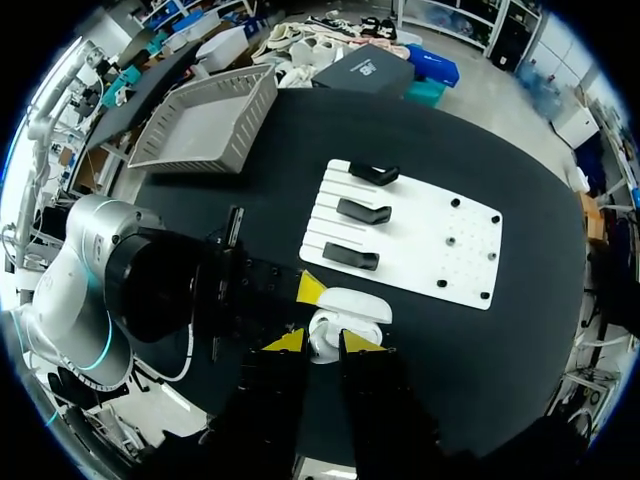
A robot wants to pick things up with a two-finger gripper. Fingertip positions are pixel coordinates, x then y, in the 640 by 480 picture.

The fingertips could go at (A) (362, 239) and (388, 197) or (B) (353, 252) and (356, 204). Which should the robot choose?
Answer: A

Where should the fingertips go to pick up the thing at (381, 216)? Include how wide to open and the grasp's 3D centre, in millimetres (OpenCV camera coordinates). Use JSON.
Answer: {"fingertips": [[359, 230], [366, 201]], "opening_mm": 42, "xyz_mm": [52, -47, 277]}

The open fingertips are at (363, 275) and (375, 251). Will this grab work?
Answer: Yes

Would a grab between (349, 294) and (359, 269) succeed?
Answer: No

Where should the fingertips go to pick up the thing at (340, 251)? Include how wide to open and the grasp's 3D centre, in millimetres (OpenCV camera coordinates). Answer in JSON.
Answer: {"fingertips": [[346, 273], [354, 242]], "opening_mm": 42, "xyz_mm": [34, 9, 273]}

